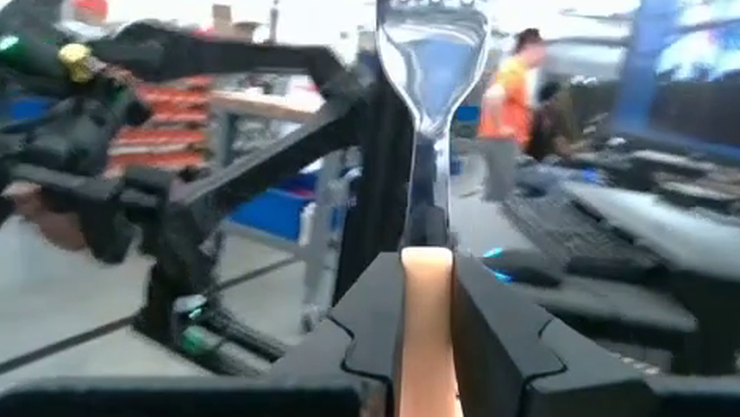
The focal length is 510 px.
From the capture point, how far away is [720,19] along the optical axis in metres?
0.895

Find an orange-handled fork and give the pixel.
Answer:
(428,93)

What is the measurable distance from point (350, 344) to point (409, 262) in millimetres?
32

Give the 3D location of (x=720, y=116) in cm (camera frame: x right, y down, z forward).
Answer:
(61.0, -16.0, 87.1)

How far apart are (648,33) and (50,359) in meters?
2.047

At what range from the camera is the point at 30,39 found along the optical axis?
0.417 metres

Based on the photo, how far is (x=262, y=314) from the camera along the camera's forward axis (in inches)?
84.37

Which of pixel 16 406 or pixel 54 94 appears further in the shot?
pixel 54 94

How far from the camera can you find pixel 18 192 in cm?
41.7

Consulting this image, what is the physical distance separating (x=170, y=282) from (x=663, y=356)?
2.029 feet

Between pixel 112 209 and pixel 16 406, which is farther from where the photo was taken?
pixel 112 209

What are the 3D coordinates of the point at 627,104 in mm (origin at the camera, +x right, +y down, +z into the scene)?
(594, -240, 1158)

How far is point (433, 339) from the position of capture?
94mm

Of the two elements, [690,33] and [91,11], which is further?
[91,11]

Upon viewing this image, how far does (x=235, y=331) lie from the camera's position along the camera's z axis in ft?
1.803

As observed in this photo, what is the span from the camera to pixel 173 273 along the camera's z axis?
0.526 metres

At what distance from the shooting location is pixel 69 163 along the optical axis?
42.6cm

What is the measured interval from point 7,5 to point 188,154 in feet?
9.545
